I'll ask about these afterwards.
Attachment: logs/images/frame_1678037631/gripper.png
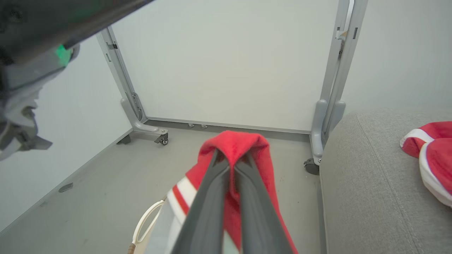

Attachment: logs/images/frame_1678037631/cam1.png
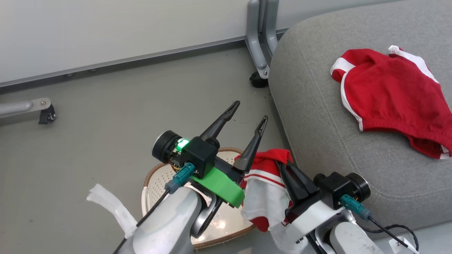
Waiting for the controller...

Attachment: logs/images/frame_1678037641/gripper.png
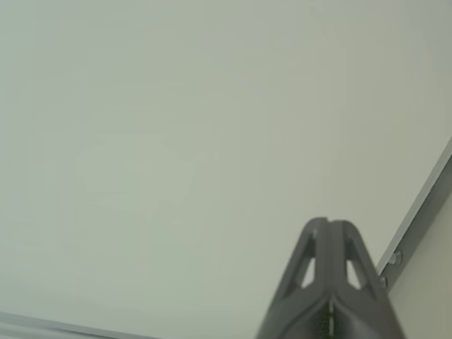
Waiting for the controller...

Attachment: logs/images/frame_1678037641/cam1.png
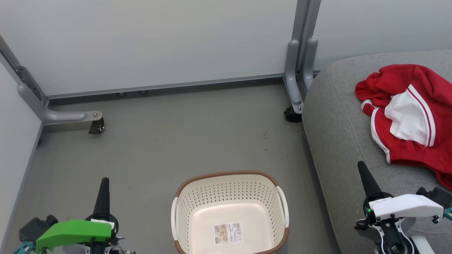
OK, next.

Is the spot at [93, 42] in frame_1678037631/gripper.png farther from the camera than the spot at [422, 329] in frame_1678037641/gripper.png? Nope.
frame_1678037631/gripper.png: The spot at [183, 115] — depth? 97.5 centimeters.
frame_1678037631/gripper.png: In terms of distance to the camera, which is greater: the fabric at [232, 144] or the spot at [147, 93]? The spot at [147, 93].
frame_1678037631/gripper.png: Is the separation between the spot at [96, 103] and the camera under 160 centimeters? Yep.
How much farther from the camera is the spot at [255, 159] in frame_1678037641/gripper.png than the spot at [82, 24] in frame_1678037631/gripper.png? 76.5 centimeters.
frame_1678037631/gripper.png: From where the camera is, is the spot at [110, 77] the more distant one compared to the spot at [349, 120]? Yep.
